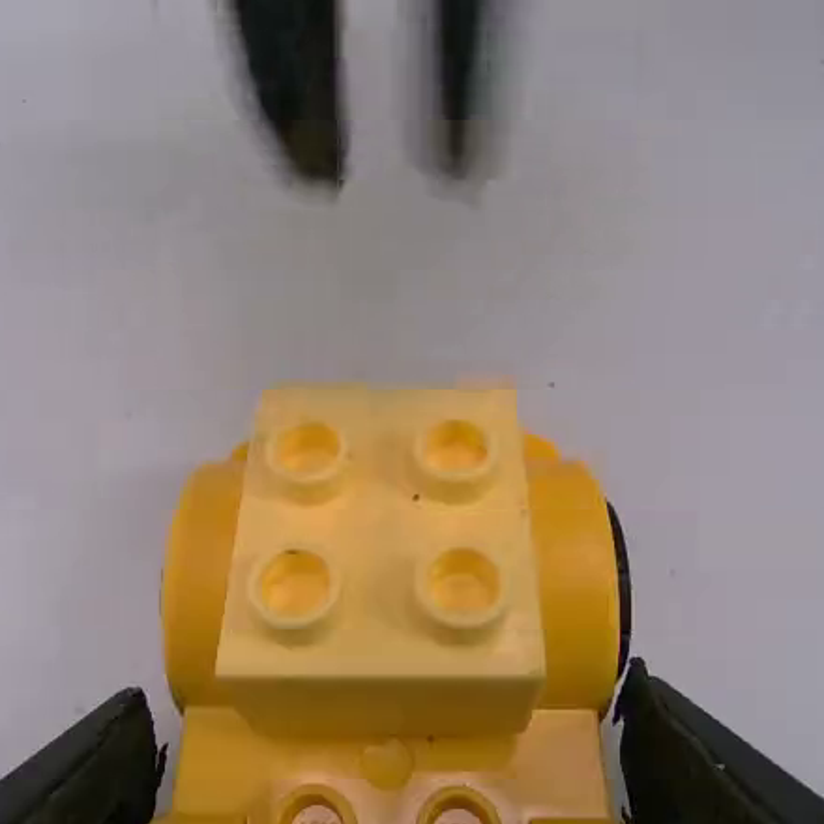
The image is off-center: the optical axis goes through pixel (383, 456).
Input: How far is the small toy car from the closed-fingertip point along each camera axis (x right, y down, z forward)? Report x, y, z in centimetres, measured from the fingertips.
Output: (-2.1, 0.0, -1.1)
